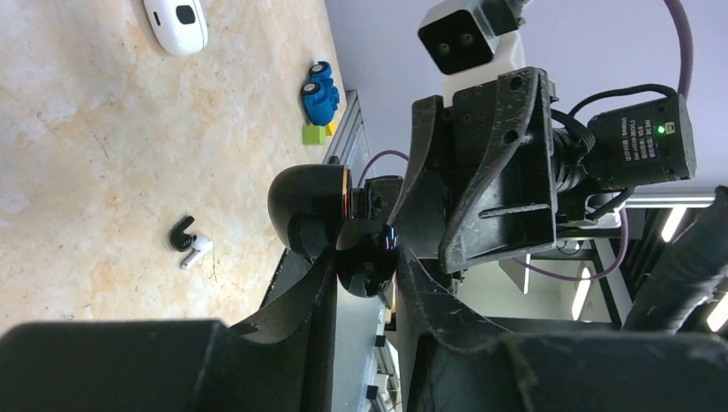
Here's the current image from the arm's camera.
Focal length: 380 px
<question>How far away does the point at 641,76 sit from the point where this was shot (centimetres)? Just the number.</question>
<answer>67.0</answer>
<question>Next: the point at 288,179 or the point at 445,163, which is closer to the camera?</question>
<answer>point at 288,179</answer>
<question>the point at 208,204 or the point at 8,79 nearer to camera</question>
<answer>point at 8,79</answer>
